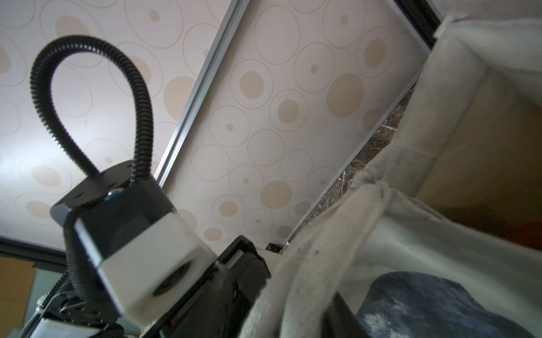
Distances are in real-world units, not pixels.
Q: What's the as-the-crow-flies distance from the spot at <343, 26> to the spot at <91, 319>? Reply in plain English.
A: Approximately 60.4 cm.
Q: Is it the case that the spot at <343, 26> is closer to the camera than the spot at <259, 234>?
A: yes
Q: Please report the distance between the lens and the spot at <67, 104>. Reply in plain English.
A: Its depth is about 41.6 cm.
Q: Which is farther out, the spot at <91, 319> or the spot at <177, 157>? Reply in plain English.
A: The spot at <177, 157> is the more distant one.
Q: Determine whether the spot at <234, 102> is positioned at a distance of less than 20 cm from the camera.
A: no
